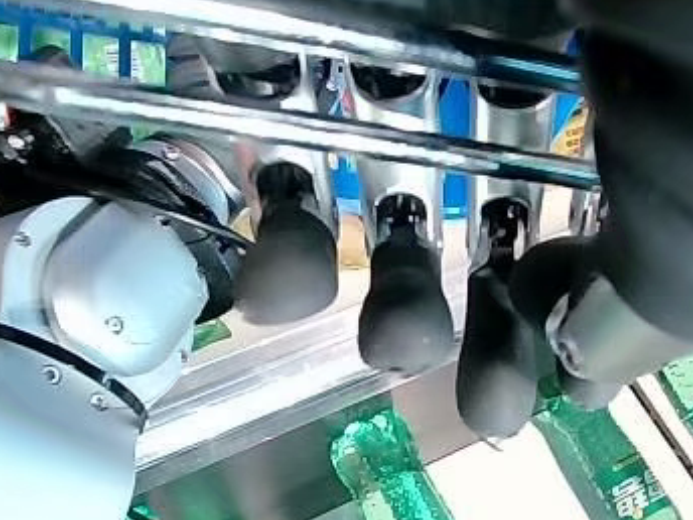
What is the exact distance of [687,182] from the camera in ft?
0.21

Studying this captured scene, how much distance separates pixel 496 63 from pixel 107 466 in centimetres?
15.6

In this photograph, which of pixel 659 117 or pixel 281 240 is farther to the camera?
pixel 281 240

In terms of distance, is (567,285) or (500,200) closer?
(567,285)

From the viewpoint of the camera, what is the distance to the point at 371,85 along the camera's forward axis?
0.11 meters

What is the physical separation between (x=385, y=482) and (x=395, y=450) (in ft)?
0.08

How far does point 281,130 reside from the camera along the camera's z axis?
106 mm

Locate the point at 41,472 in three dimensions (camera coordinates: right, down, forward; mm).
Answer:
(-81, 57, 169)

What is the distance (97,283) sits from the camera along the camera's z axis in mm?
203

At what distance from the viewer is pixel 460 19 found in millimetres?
84

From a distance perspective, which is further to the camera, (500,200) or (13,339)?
(13,339)

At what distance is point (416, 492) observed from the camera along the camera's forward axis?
0.39m

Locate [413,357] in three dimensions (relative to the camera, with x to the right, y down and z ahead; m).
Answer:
(0.013, 0.019, 0.122)

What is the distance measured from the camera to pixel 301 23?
0.08 m

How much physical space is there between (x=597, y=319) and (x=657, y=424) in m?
0.53

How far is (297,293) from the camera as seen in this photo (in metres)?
0.12

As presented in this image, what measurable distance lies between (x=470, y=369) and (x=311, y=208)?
0.05 metres
